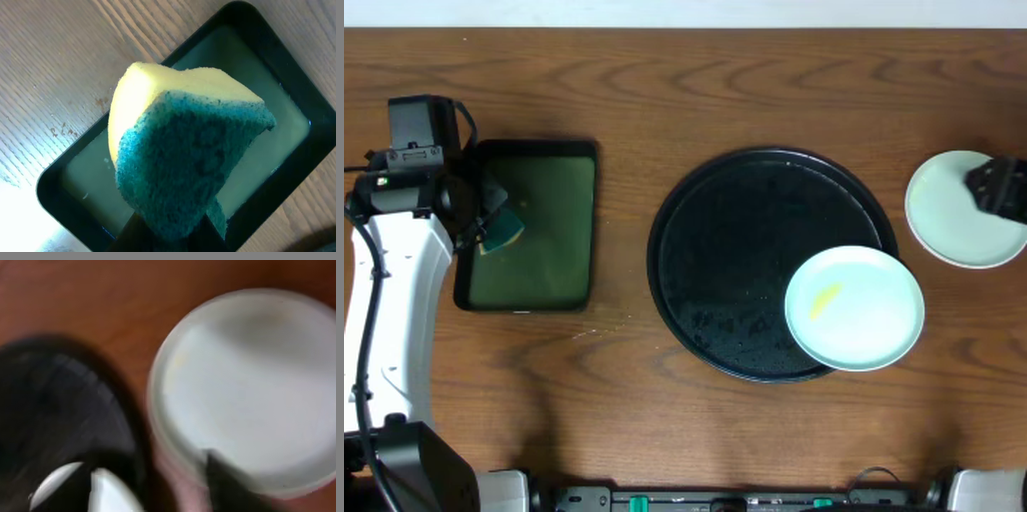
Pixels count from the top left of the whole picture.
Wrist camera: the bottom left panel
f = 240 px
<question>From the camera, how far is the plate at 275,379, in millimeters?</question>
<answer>It's 237 mm away.</answer>
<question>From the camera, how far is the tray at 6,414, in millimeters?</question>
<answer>It's 318 mm away.</answer>
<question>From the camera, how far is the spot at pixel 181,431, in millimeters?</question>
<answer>It's 249 mm away.</answer>
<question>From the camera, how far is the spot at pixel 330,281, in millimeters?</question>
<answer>It's 236 mm away.</answer>
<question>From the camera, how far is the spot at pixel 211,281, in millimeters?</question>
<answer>It's 264 mm away.</answer>
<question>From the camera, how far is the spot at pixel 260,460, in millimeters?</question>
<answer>It's 234 mm away.</answer>
